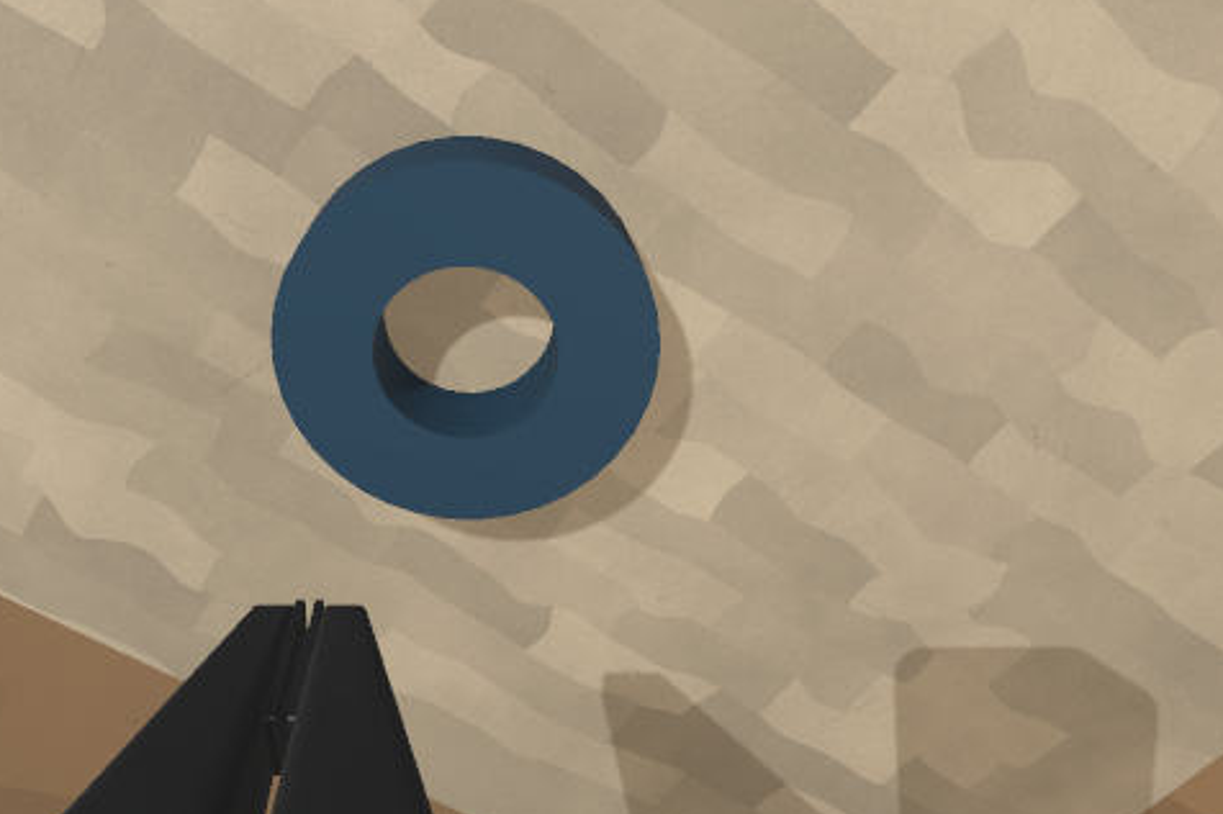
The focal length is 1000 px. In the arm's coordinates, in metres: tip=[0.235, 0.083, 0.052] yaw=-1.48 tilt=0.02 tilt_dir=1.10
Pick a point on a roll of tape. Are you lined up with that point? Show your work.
Roll of tape: at (435, 424)
Going straight down, the gripper lands at: (397, 310)
Error right in the image ≈ 0.009 m
Error up in the image ≈ -0.016 m
Image right, in the arm's axes = (cos(yaw), sin(yaw)) = (cos(-1.48), sin(-1.48)) = (0.091, -0.996)
Image up, in the arm's axes = (-sin(yaw), cos(yaw)) = (0.996, 0.091)
Move = error right × image right + error up × image up = 0.009 × (0.091, -0.996) + (-0.016) × (0.996, 0.091) = (-0.015, -0.010) m
Target = tip + move = (0.235, 0.083) + (-0.015, -0.010) = (0.220, 0.073) m
Distance to move = √((-0.015)² + (-0.010)²) = 0.018 m
Lined up (within 0.02 m)? 0.018 < 0.02, so yes
